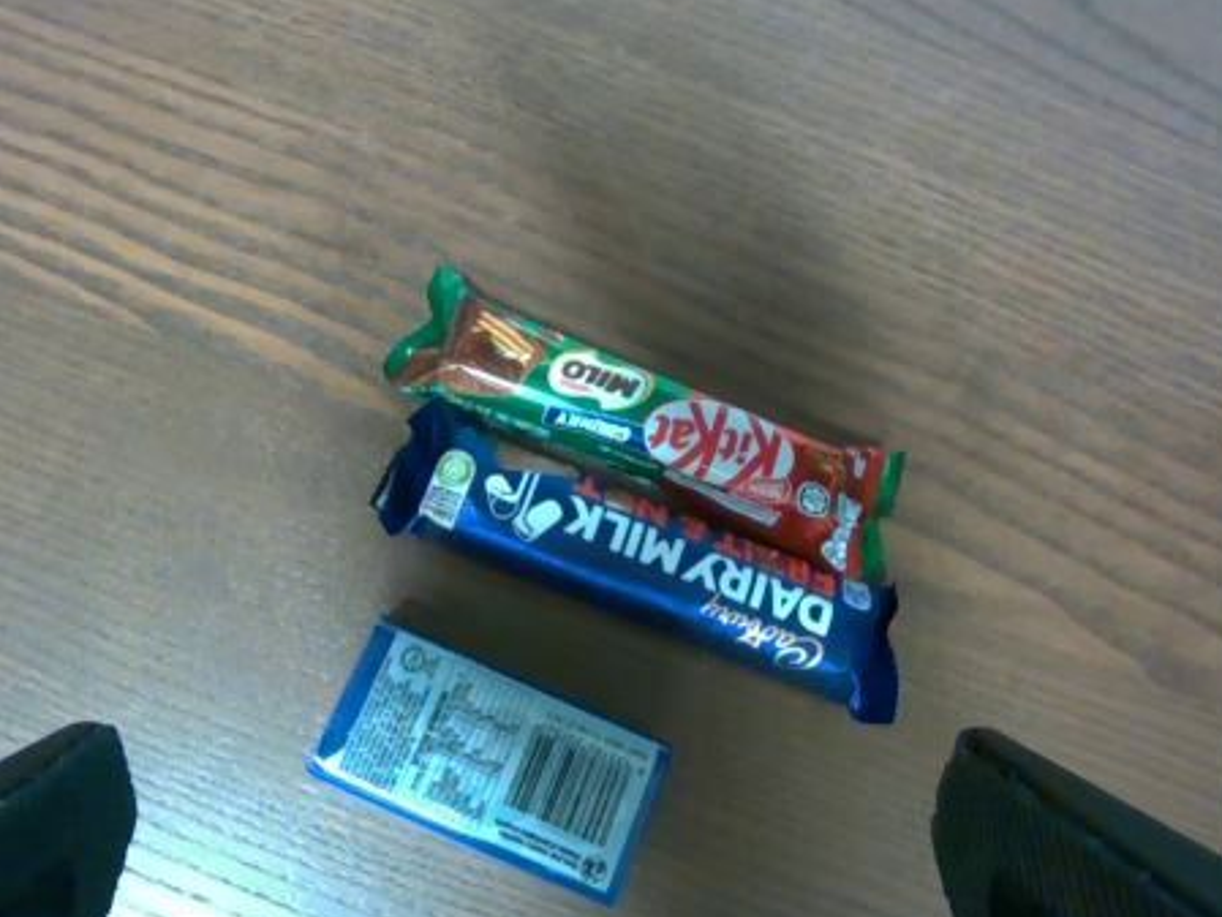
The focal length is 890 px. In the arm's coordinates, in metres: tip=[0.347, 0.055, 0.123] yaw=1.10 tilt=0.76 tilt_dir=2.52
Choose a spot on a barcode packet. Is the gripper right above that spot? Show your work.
Barcode packet: pixel (510, 771)
Spot straight below the gripper: (455, 750)
Gap right in the picture ≈ 0.013 m
Gap up in the picture ≈ -0.005 m
Picture right, in the arm's axes = (cos(yaw), sin(yaw)) = (cos(1.10), sin(1.10)) = (0.454, 0.891)
Picture up, in the arm's axes = (-sin(yaw), cos(yaw)) = (-0.891, 0.454)
Move = gap right × picture right + gap up × picture up = 0.013 × (0.454, 0.891) + (-0.005) × (-0.891, 0.454) = (0.010, 0.009) m
Goal = tip + move = (0.347, 0.055) + (0.010, 0.009) = (0.357, 0.064) m
Length of the move = √(0.010² + 0.009²) = 0.013 m
Lined up (within 0.02 m)? 0.013 < 0.02, so yes
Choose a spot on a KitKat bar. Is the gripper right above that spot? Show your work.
KitKat bar: pixel (787, 488)
Spot straight below the gripper: (455, 750)
Gap right in the picture ≈ 0.085 m
Gap up in the picture ≈ 0.065 m
Picture right, in the arm's axes = (cos(yaw), sin(yaw)) = (cos(1.10), sin(1.10)) = (0.454, 0.891)
Picture up, in the arm's axes = (-sin(yaw), cos(yaw)) = (-0.891, 0.454)
Move = gap right × picture right + gap up × picture up = 0.085 × (0.454, 0.891) + 0.065 × (-0.891, 0.454) = (-0.019, 0.105) m
Goal = tip + move = (0.347, 0.055) + (-0.019, 0.105) = (0.328, 0.160) m
Length of the move = √((-0.019)² + 0.105²) = 0.107 m
Lined up (within 0.02 m)? 0.107 ≥ 0.02, so no
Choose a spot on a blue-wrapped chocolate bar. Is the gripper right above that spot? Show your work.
Blue-wrapped chocolate bar: pixel (553, 526)
Spot straight below the gripper: (455, 750)
Gap right in the picture ≈ 0.024 m
Gap up in the picture ≈ 0.054 m
Picture right, in the arm's axes = (cos(yaw), sin(yaw)) = (cos(1.10), sin(1.10)) = (0.454, 0.891)
Picture up, in the arm's axes = (-sin(yaw), cos(yaw)) = (-0.891, 0.454)
Move = gap right × picture right + gap up × picture up = 0.024 × (0.454, 0.891) + 0.054 × (-0.891, 0.454) = (-0.037, 0.046) m
Goal = tip + move = (0.347, 0.055) + (-0.037, 0.046) = (0.310, 0.101) m
Length of the move = √((-0.037)² + 0.046²) = 0.059 m
Lined up (within 0.02 m)? 0.059 ≥ 0.02, so no
